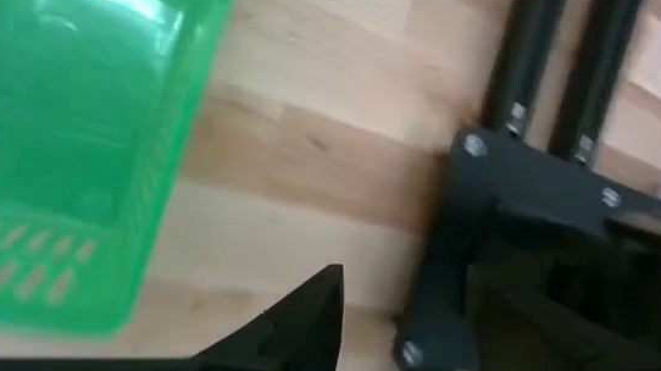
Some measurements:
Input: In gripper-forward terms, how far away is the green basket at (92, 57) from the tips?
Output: 59 mm
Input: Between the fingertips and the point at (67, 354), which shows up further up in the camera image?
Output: the fingertips
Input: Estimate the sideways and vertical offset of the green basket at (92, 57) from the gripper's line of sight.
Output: left: 113 mm, up: 59 mm
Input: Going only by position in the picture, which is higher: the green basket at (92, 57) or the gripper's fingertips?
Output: the green basket at (92, 57)
